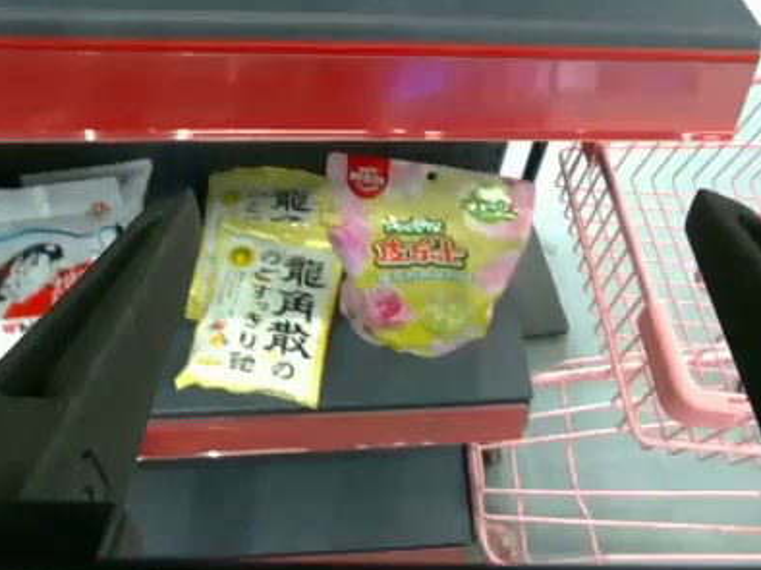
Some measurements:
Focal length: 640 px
**The yellow snack bag at (x=425, y=223): how wide?**
6.1 inches

**The yellow snack bag at (x=425, y=223) and the cart at (x=593, y=493): distance?**
26.4 inches

**Where along the depth axis is the yellow snack bag at (x=425, y=223), counting from the camera?**
20.4 inches

**How far into the scene is the cart, counting from the camera?**
38.3 inches

